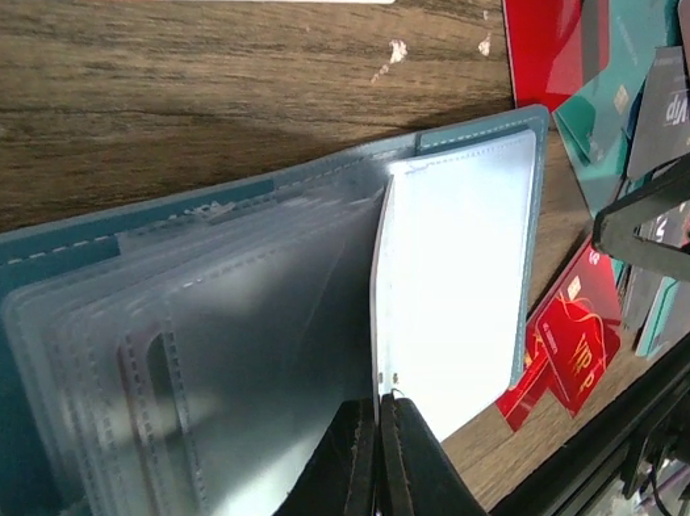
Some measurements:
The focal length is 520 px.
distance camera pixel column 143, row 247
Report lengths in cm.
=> 8.9
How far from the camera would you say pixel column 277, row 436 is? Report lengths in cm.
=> 11.5
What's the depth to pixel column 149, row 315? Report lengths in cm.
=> 8.7
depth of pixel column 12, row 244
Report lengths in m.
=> 0.075
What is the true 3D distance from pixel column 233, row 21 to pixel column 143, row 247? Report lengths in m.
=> 0.041
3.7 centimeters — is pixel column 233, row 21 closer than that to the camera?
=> no
